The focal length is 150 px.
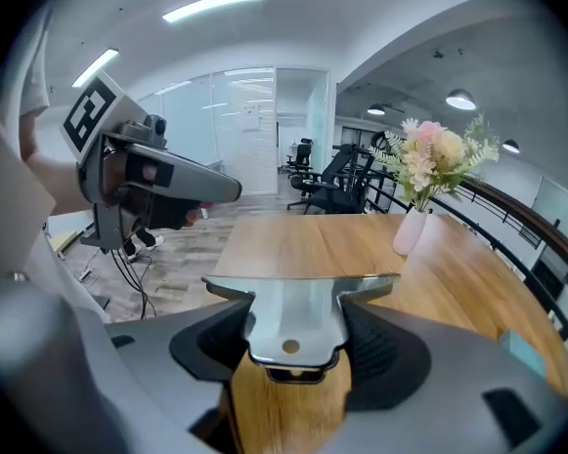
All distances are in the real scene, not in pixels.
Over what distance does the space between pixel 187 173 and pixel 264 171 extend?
284.5 cm

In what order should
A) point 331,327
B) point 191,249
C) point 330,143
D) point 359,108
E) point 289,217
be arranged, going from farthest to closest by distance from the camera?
point 359,108, point 330,143, point 191,249, point 289,217, point 331,327

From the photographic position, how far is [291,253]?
13.56 inches

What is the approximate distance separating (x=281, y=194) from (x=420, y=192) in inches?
109.65

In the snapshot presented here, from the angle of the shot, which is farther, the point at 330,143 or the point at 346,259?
the point at 330,143

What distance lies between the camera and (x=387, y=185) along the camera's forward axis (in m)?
5.444

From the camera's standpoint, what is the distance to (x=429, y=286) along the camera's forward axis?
223 millimetres

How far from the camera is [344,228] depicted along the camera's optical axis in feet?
1.400

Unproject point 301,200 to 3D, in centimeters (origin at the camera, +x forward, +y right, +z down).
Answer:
(238.3, 28.7, -43.6)

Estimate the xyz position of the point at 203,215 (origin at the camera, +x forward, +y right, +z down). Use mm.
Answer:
(2152, -1241, -184)

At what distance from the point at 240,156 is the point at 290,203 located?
52.91 inches

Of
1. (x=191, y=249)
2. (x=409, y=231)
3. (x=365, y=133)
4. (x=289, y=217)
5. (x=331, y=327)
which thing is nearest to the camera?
(x=331, y=327)

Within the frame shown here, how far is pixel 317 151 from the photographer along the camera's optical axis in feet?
9.521

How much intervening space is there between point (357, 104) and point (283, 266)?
549.5cm

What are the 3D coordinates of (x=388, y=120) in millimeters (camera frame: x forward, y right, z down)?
(3506, 3326, -3546)

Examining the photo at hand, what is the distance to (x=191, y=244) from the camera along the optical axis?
161.6cm

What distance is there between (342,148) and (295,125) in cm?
246.4

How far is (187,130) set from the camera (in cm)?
227.9

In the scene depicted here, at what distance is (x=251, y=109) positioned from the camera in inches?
85.87

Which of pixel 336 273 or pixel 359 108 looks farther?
pixel 359 108

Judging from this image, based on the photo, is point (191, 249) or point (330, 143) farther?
point (330, 143)

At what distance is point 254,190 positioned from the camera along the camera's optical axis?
293.4 centimetres

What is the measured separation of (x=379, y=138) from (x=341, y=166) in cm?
69.1
